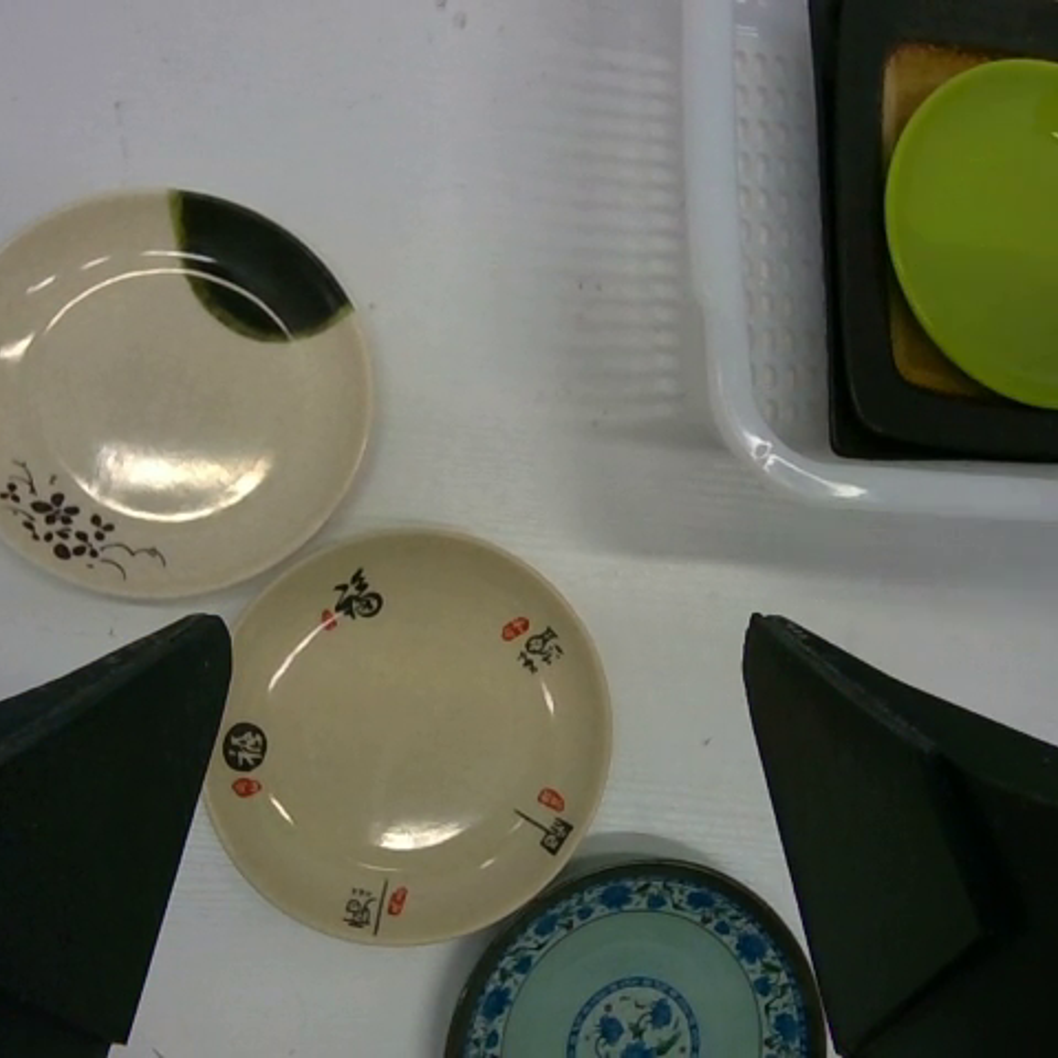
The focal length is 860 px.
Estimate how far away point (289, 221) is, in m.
0.336
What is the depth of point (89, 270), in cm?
31.4
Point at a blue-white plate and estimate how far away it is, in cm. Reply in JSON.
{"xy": [635, 970], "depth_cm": 33.0}
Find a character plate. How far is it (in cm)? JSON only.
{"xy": [404, 730], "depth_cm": 32.3}
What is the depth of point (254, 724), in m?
0.311
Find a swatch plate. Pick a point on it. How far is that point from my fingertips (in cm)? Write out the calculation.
Where the fingertips would meet: at (483, 635), depth ≈ 14.9 cm
Swatch plate: at (157, 391), depth ≈ 31.8 cm
Ahead = object depth - fingertip depth = 31.8 - 14.9 = 16.9 cm
Right of the fingertips ≈ -12.8 cm
Down from the fingertips ≈ -7.2 cm
Distance = sqrt(ahead^2 + right^2 + down^2) = sqrt(16.9^2 + (-12.8)^2 + (-7.2)^2) = 22.4 cm
